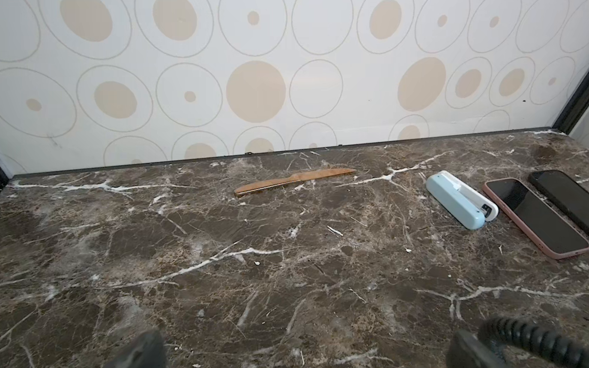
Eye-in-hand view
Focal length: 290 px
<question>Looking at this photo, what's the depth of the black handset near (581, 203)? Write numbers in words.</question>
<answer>Eighteen inches</answer>
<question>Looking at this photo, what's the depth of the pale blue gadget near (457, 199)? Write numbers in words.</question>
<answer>Seventeen inches</answer>
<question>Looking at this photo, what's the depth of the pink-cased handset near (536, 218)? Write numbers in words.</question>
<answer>Seventeen inches</answer>
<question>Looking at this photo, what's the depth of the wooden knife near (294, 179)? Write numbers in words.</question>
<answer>Nineteen inches</answer>
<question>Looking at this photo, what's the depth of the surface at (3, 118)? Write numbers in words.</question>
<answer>Eighteen inches</answer>
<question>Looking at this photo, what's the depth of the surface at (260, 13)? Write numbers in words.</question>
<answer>Seventeen inches</answer>
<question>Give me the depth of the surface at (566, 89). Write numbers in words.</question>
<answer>Twenty-six inches</answer>
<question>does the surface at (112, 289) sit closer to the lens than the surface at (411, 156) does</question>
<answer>Yes</answer>
